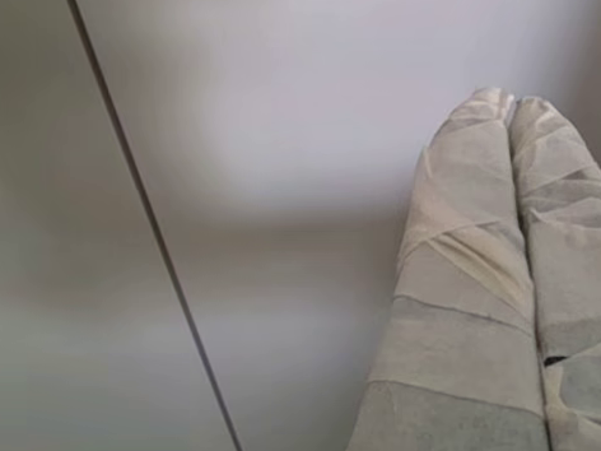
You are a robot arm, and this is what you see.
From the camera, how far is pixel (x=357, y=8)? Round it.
42 cm

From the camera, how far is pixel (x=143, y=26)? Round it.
42 cm

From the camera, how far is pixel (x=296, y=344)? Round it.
64 cm

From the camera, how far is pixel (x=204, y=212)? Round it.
52 cm

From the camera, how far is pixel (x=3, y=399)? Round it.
64 cm

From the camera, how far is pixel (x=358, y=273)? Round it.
58 cm

